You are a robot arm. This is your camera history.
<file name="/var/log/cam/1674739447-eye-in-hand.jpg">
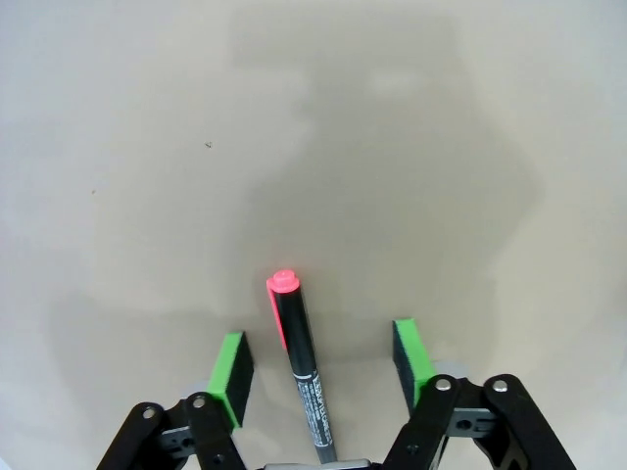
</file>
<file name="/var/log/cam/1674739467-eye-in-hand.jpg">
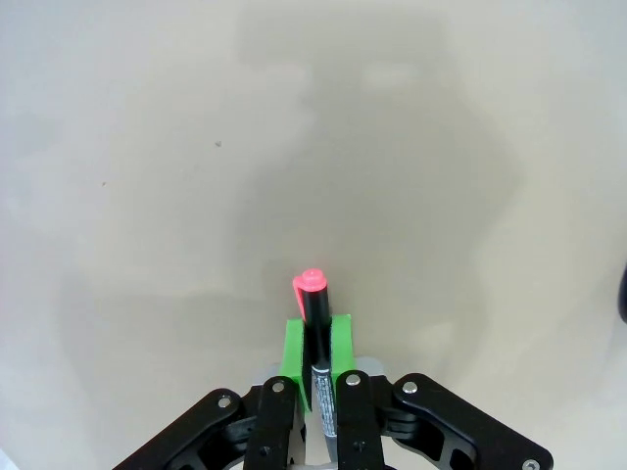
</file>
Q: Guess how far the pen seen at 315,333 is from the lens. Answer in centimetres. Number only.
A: 13.9
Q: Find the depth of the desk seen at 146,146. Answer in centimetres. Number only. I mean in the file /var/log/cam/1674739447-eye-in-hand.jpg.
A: 12.2
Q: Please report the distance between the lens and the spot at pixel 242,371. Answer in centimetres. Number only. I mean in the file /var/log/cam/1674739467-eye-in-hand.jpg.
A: 17.6
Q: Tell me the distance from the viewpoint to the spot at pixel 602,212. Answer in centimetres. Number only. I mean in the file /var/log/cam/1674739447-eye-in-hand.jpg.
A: 12.4
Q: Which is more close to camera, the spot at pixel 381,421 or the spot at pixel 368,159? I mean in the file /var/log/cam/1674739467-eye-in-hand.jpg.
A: spot at pixel 381,421
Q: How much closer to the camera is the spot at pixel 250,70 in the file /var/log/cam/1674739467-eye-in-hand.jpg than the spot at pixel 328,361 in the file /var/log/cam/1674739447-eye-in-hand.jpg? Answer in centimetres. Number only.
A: 3.1
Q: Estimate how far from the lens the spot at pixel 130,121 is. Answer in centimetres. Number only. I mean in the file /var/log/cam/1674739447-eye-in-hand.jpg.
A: 11.8
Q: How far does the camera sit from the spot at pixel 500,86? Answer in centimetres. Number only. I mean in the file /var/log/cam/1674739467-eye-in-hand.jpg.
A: 12.1
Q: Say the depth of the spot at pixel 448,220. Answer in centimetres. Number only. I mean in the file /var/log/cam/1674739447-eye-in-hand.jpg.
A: 12.9
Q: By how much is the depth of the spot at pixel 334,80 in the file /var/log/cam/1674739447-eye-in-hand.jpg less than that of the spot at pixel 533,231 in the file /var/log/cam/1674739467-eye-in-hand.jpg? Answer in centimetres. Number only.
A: 3.1
